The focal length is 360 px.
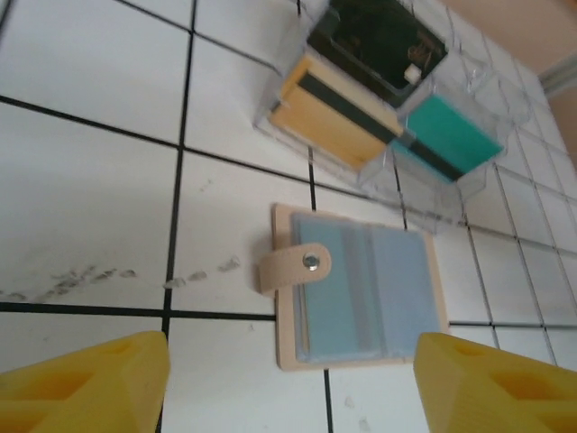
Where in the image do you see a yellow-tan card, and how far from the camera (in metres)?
(337, 122), 0.260 metres

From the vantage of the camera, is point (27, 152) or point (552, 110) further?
point (552, 110)

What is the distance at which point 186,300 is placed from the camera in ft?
0.618

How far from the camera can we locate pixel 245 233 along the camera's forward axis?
0.731 feet

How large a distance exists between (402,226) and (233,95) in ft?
0.582

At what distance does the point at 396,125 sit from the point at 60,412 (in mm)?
255

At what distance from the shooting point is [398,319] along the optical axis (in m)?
0.259

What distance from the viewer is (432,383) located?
84mm

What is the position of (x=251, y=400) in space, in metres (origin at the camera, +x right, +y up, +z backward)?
(-0.018, -0.097, -0.188)

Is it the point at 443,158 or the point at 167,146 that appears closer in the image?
the point at 167,146

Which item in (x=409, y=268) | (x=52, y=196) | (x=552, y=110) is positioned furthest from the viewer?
(x=552, y=110)

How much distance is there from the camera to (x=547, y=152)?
0.588 metres

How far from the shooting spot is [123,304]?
6.77 inches

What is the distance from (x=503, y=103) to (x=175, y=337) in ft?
1.962

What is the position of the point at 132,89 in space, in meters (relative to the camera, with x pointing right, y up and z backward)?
(-0.094, 0.078, -0.215)

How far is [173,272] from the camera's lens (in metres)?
0.190

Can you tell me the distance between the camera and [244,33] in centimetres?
28.7

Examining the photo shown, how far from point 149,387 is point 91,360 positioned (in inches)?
0.63

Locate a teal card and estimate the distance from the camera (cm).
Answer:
[451,136], 28.5 cm

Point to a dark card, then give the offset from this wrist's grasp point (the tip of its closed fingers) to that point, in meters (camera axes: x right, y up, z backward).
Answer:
(374, 41), offset (0.060, 0.158, -0.153)
